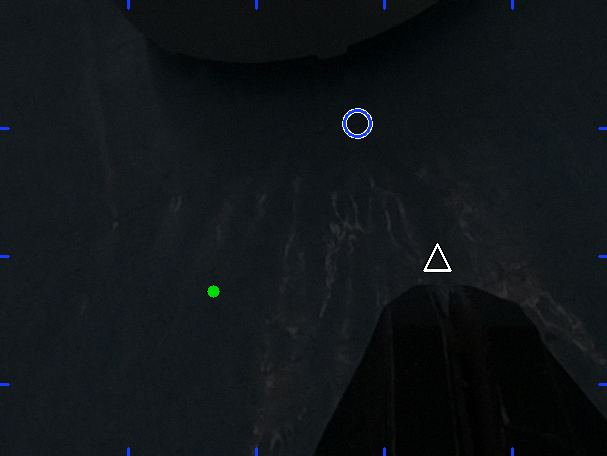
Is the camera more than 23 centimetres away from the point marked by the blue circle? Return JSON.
{"estimate": false}
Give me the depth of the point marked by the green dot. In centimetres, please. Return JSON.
{"estimate_cm": 11.5}
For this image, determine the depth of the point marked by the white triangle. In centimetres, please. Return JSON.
{"estimate_cm": 10.7}
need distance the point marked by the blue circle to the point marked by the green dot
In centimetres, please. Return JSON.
{"estimate_cm": 4.0}
